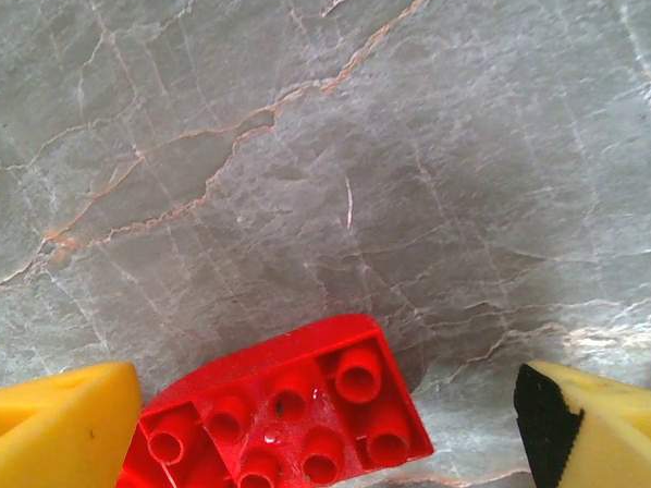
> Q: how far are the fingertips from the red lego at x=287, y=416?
Roughly 1.0 cm.
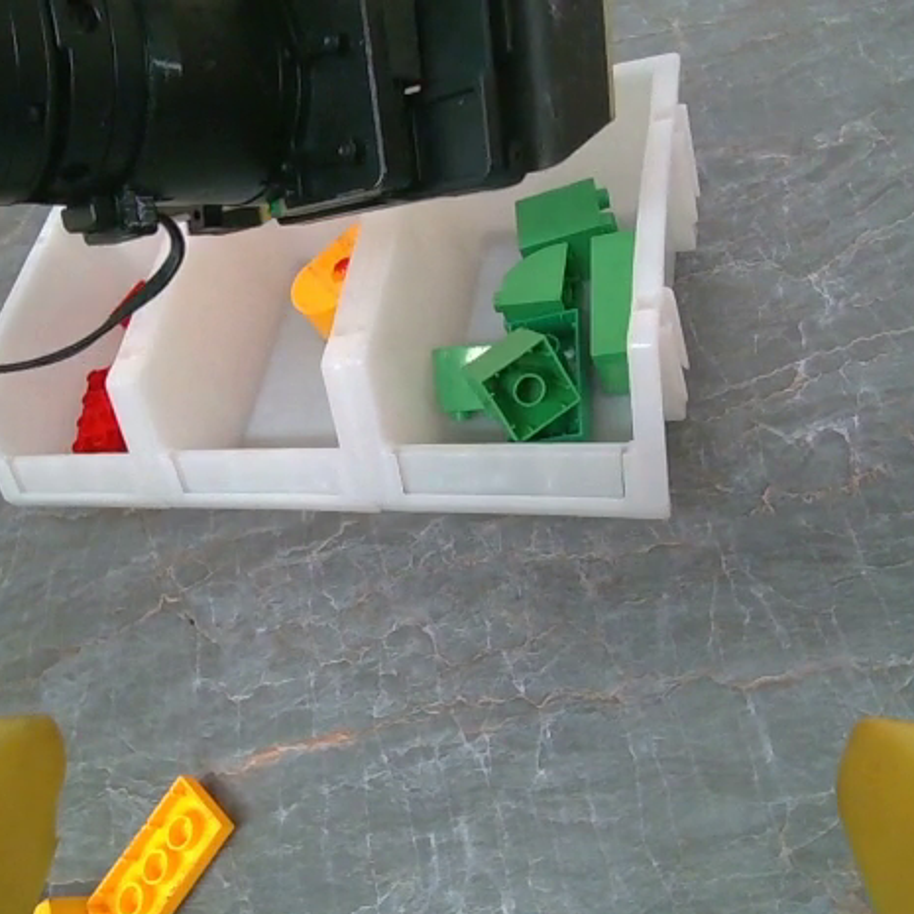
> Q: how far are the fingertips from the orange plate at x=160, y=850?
Roughly 27.7 cm.
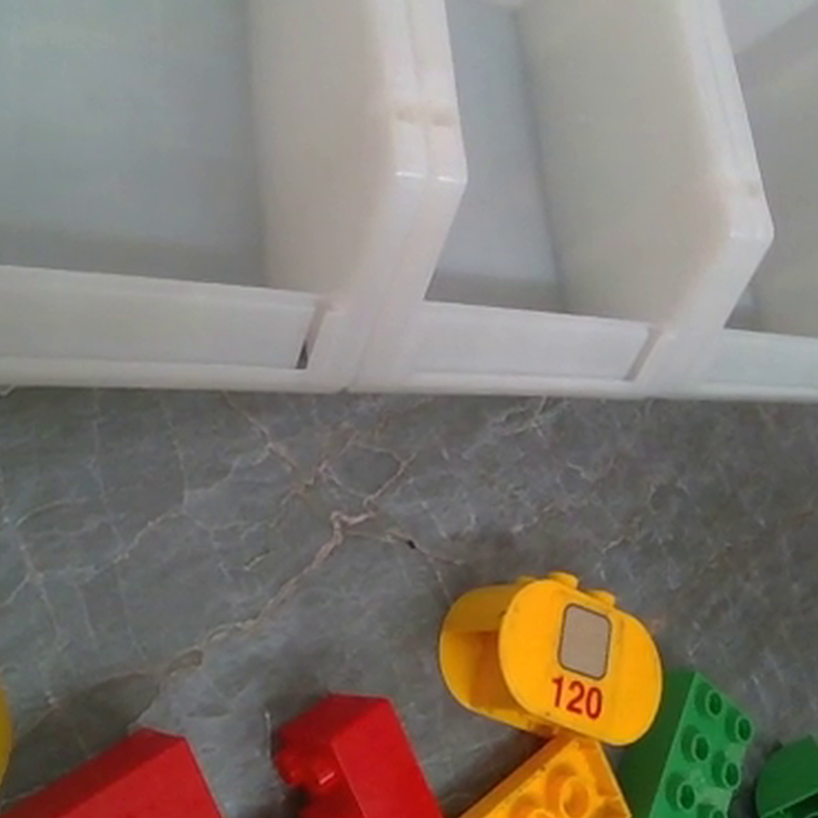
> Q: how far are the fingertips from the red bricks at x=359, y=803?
Roughly 13.3 cm.
